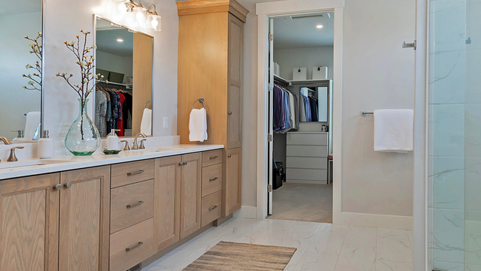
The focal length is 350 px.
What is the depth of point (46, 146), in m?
2.033
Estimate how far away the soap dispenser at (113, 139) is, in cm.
253.5
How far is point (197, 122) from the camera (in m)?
3.436
